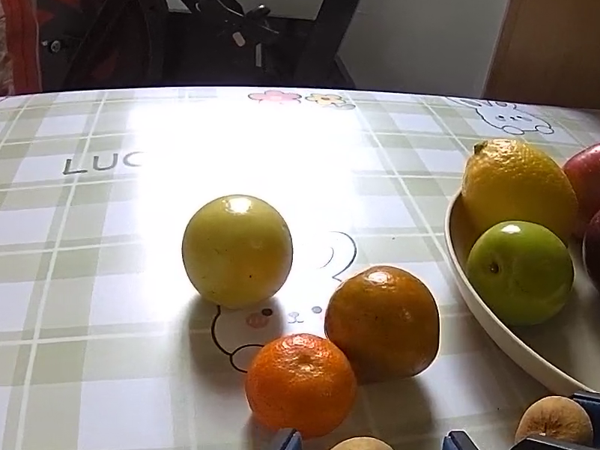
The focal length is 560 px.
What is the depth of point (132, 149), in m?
0.316
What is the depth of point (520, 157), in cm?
25.1
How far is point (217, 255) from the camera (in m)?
0.205
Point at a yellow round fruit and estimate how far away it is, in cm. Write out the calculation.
Pixel: (236, 249)
Edge pixels: (237, 195), (237, 309)
Apparent size = 309 - 195 = 114 px
Actual size ≈ 4.5 cm
Depth = focal length × actual size / apparent size = 560 × 4.5 / 114 = 22.1 cm
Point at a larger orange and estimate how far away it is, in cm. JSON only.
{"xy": [382, 320], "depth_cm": 19.3}
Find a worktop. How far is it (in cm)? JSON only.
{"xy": [5, 269], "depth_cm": 22.2}
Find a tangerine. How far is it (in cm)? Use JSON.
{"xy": [301, 383], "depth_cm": 17.5}
